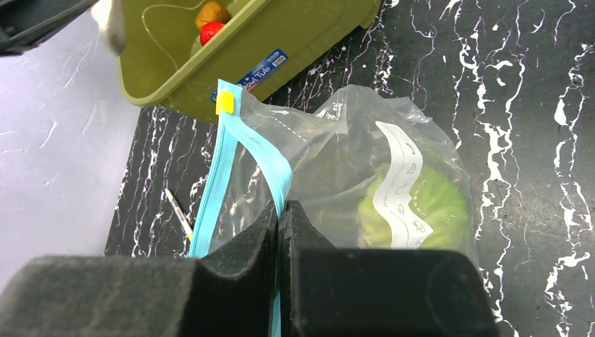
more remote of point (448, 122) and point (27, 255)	point (27, 255)
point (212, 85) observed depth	39.8 centimetres
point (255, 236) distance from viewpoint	9.9 centimetres
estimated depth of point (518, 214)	29.5 centimetres
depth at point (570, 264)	26.8 centimetres
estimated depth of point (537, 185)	29.2 centimetres
